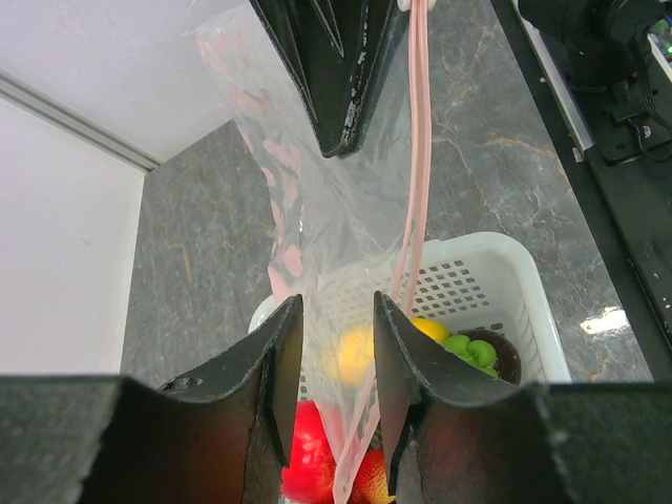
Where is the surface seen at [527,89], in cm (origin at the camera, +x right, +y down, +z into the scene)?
(20.0, -17.7, 44.0)

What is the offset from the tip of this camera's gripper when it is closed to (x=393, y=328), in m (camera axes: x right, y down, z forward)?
(0.015, 0.001, -0.040)

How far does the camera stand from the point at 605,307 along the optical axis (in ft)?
1.107

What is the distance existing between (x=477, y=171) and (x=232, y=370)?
1.347 feet

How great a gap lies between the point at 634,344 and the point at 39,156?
866 mm

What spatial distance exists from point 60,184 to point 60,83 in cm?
16.9

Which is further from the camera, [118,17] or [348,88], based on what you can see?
[118,17]

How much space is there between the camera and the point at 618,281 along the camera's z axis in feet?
1.125

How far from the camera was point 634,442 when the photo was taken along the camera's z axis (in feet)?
0.101

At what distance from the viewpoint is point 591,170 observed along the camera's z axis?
38.0cm

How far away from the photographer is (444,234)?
437mm

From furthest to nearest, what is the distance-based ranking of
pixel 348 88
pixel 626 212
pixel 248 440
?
pixel 626 212, pixel 348 88, pixel 248 440

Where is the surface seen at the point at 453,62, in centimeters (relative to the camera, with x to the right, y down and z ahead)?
(13.8, -23.7, 50.8)

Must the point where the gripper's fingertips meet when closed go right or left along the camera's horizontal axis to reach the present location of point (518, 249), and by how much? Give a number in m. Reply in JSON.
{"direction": "right", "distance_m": 0.125}

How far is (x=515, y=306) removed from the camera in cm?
32.5

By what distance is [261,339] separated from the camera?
0.332ft

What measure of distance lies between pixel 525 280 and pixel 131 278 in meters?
0.692

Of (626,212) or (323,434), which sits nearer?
(323,434)

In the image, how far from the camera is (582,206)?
37.8cm

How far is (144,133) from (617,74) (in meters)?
0.782

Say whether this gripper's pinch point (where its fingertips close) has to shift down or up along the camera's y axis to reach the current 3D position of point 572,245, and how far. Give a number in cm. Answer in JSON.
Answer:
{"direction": "up", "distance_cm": 2.6}

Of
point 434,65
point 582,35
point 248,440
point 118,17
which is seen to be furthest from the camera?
point 118,17

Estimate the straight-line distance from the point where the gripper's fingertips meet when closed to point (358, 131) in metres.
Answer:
0.068

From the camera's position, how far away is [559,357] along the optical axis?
251 millimetres

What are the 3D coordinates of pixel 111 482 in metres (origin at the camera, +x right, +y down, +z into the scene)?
(-0.019, 0.019, 0.033)

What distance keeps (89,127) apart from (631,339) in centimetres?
88.7

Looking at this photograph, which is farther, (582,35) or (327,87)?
(582,35)
